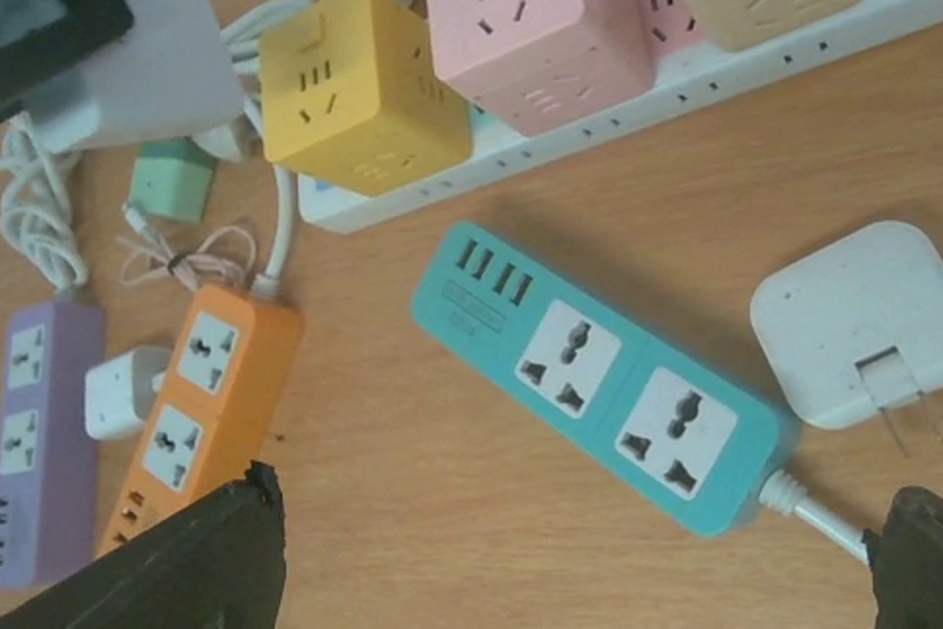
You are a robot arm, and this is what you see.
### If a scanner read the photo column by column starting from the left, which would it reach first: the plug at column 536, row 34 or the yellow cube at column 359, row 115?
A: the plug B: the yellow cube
B

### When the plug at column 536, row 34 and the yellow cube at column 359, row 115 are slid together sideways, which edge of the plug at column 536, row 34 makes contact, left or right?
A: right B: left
B

